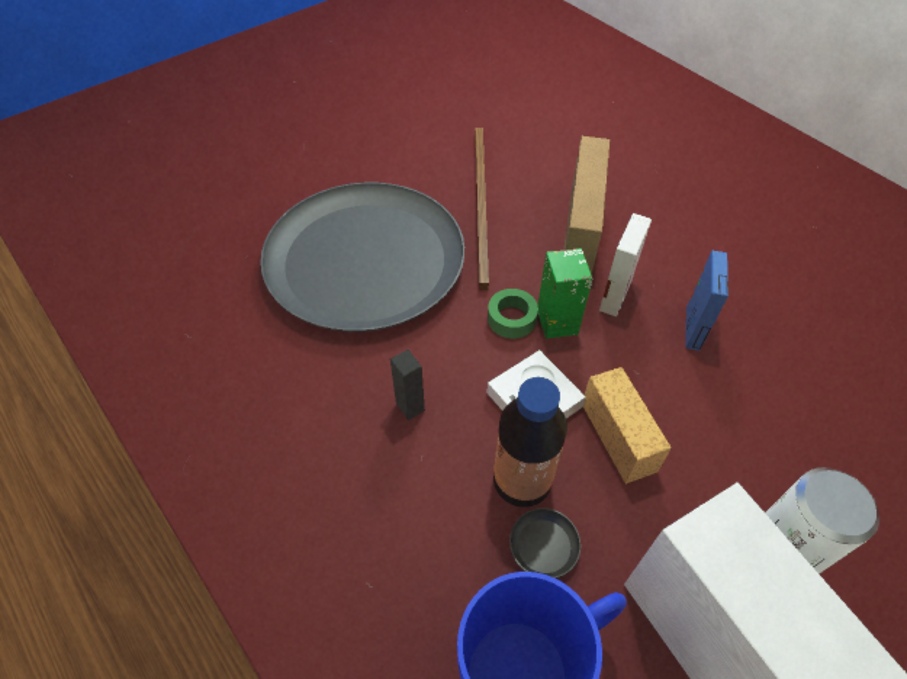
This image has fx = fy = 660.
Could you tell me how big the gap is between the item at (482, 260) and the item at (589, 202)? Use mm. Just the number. 79
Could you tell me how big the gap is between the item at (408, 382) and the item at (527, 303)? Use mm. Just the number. 111
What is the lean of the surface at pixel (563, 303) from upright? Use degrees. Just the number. 0
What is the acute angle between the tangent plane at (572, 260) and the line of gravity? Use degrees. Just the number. 90
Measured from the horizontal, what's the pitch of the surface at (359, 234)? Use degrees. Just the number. 0
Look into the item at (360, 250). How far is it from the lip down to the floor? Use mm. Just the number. 15
